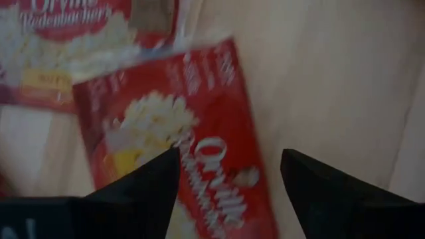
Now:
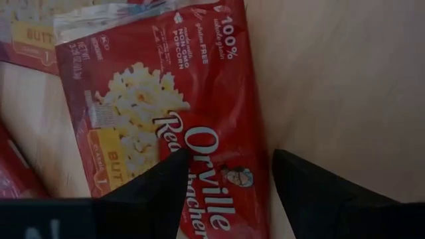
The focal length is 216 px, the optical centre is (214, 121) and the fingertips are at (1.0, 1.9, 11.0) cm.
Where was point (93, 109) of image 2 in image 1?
[111, 134]
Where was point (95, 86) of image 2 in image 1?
[113, 115]
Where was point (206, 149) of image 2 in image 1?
[216, 156]
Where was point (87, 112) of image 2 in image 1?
[104, 138]
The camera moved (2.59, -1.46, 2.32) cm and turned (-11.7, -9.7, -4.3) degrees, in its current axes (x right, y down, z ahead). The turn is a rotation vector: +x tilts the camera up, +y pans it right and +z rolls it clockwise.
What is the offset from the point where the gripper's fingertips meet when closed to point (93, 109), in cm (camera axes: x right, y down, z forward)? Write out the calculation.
In image 1: (111, 134)
Lens distortion: small
Without the rotation = (111, 134) rotated by (11.7, 9.7, 4.3) degrees = (153, 84)
Disparity in x = 153 - 93 = 60 px
Pixels from centre = 153 - 214 = -61 px
Depth = (focal length * move right - pixels from centre * move ahead) / disparity = (216 * 2.59 - (-61) * 2.32) / 60 = (559.44 - (-141.52)) / 60 = 700.96 / 60 = 11.7 cm
Right of the camera = (x - centre x) * depth / focal length = (93 - 214) * 11.7 / 216 = -6.6 cm
Down from the camera = (y - centre y) * depth / focal length = (109 - 121) * 11.7 / 216 = -0.6 cm
From the fingertips = (right, down, depth) - fingertips = (-6.6, -0.6, 11.7) - (1.0, 1.9, 11.0) = (-7.6, -2.5, 0.7) cm
Is that point where the fingertips would close? no
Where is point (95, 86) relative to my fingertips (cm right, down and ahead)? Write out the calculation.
In image 1: (113, 115)
Lens distortion: small
Without the rotation = (113, 115) rotated by (11.7, 9.7, 4.3) degrees = (155, 66)
Disparity in x = 155 - 95 = 60 px
Pixels from centre = 155 - 214 = -59 px
Depth = (focal length * move right - pixels from centre * move ahead) / disparity = (216 * 2.59 - (-59) * 2.32) / 60 = (559.44 - (-136.88)) / 60 = 696.32 / 60 = 11.6 cm
Right of the camera = (x - centre x) * depth / focal length = (95 - 214) * 11.6 / 216 = -6.4 cm
Down from the camera = (y - centre y) * depth / focal length = (86 - 121) * 11.6 / 216 = -1.9 cm
From the fingertips = (right, down, depth) - fingertips = (-6.4, -1.9, 11.6) - (1.0, 1.9, 11.0) = (-7.4, -3.8, 0.6) cm
Is that point where the fingertips would close? no
